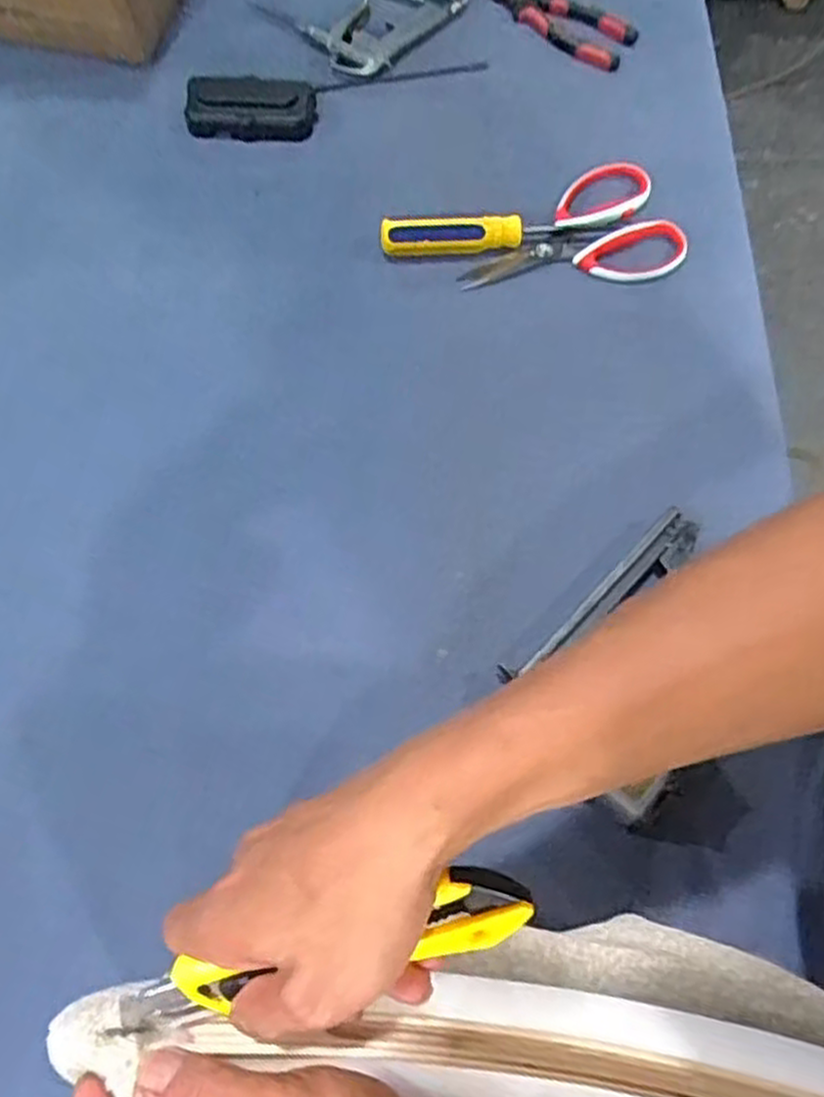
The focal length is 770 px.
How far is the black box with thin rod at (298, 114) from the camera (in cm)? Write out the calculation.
Opposite edges: (186, 86), (485, 70)
Real size across the view ~ 25.9 cm
Size in the image = sqrt((485 - 186)**2 + (86 - 70)**2) = 299 px
Depth = focal length * real size / size in the image = 770 * 25.9 / 299 = 66.7 cm
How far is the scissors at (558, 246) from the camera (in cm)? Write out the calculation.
Opposite edges: (459, 276), (677, 270)
Real size across the view ~ 18.2 cm
Size in the image = sqrt((677 - 459)**2 + (276 - 270)**2) = 218 px
Depth = focal length * real size / size in the image = 770 * 18.2 / 218 = 64.3 cm
